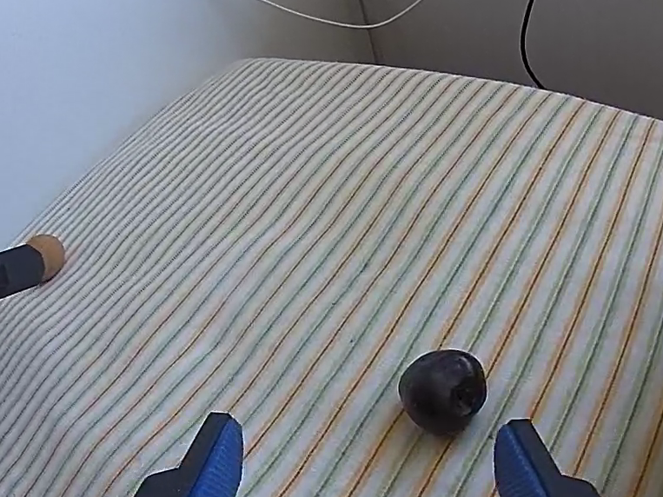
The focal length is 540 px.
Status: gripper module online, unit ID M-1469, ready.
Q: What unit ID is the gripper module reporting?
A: The gripper module's unit ID is M-1469.
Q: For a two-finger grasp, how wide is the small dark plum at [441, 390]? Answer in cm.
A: 2.4 cm.
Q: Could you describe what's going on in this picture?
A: A dark, rounded object that looks like a plum or similar fruit rests on a striped cloth, just beyond two blue-padded gripper fingers. At the left edge, a black object with a rounded tan end pokes into view. Plain walls and a couple of thin cables can be seen at the back.
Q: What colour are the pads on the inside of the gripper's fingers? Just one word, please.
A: Blue
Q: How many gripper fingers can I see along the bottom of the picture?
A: Two fingers
